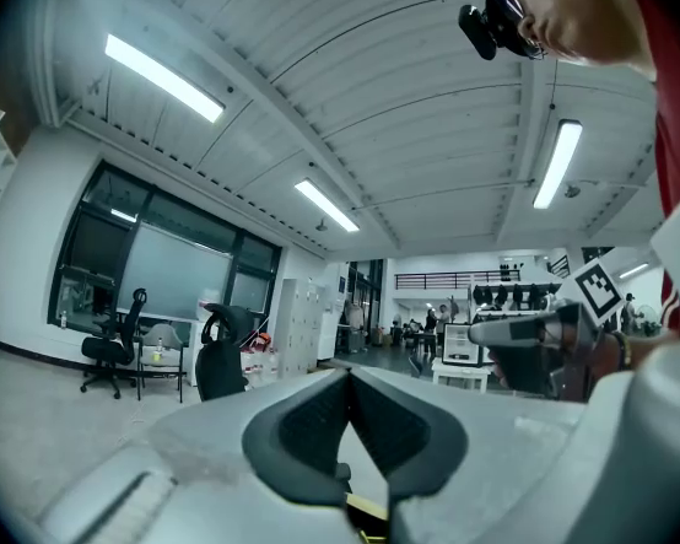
Let me know the depth of the point at column 355, row 206. Roughly is fine. 273 centimetres
which is deeper the point at column 510, row 278 or the point at column 495, row 170 the point at column 510, row 278
The point at column 184, row 258 is it farther from camera than the point at column 257, row 216? Write 1 for yes and 0 for no. 0
Along the viewing direction, how far away is the point at column 460, row 280? Roughly is fine. 451 centimetres
